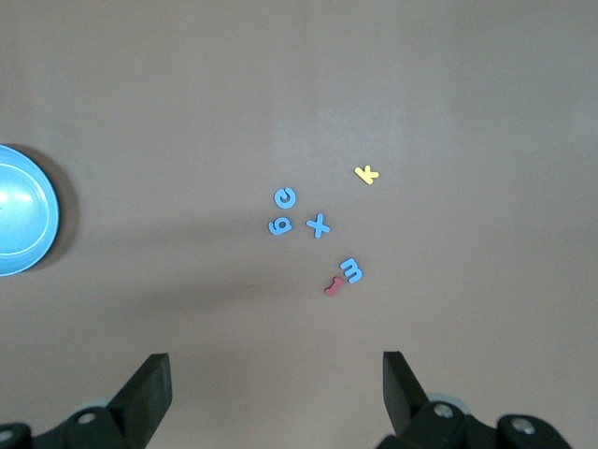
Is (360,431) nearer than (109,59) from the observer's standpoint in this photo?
No

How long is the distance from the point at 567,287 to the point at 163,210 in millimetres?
667

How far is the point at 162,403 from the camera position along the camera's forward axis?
14.0 cm

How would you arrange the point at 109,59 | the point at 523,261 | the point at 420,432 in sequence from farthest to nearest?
the point at 523,261, the point at 109,59, the point at 420,432

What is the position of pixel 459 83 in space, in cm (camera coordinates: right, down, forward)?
(24.1, -21.6, 54.6)

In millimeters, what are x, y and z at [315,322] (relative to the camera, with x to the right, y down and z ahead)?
(23, 156, 587)

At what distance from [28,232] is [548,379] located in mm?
880

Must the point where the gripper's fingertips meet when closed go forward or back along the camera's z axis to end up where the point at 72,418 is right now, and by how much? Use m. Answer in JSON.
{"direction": "back", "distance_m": 0.062}

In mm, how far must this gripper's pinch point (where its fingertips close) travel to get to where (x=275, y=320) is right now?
432

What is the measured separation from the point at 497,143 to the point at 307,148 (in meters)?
0.30

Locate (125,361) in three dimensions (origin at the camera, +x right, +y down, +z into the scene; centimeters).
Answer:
(-28.6, 22.1, 58.6)

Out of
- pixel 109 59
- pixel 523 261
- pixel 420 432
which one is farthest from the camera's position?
pixel 523 261

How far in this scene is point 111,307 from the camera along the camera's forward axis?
22.61 inches

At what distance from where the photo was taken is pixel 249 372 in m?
0.59

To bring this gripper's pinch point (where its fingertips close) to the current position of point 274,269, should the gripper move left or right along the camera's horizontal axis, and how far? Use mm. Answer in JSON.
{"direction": "left", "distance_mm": 32}

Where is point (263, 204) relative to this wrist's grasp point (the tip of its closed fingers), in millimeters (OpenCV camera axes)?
(-48, -93, 397)

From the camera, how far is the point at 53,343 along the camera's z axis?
1.899ft

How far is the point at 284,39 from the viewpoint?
531 mm

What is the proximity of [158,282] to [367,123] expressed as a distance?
1.344ft

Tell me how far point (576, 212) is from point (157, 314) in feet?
2.27

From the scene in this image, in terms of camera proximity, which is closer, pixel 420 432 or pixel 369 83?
pixel 420 432

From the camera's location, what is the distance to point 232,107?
1.775 feet

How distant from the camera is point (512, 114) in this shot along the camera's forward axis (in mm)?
554

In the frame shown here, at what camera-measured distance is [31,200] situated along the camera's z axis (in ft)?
1.79

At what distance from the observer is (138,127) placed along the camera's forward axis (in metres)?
0.54

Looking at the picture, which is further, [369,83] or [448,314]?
[448,314]

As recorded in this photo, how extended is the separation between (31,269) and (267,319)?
1.246 ft
